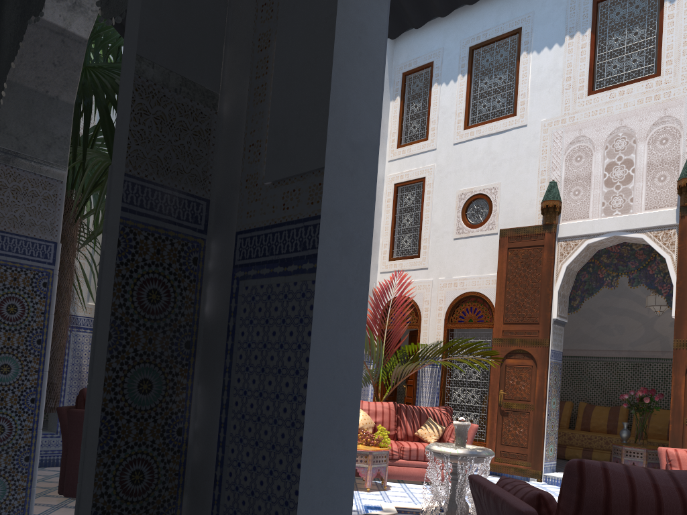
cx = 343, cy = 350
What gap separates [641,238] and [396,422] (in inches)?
108

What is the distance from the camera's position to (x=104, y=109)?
261 centimetres

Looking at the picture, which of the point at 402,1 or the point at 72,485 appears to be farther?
the point at 72,485

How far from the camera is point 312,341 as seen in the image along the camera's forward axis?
1.07m

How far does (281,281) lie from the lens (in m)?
1.37

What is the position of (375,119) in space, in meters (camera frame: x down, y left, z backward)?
(-0.47, -0.06, -1.19)

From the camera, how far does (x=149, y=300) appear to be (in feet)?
4.89

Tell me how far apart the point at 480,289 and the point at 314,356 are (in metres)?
5.48

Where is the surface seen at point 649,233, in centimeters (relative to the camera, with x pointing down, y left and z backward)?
(-104, -270, -518)

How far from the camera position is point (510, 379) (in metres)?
5.88

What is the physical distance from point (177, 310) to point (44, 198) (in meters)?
1.18

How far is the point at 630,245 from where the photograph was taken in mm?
5540

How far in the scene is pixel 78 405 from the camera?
361cm

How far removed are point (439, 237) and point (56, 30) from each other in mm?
5006

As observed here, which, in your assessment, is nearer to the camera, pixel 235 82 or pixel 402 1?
pixel 235 82

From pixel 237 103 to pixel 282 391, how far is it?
2.68ft

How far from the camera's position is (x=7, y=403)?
2.24 metres

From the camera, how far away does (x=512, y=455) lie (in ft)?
19.0

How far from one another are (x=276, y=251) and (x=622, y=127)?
520 cm

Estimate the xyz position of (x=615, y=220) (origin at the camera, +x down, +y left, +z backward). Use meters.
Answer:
(-1.18, -2.49, -5.38)

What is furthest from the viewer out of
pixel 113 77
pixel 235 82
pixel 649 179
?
pixel 649 179

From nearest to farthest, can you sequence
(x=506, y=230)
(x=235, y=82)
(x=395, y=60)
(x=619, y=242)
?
(x=235, y=82) → (x=619, y=242) → (x=506, y=230) → (x=395, y=60)

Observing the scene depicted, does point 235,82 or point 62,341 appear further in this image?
point 62,341
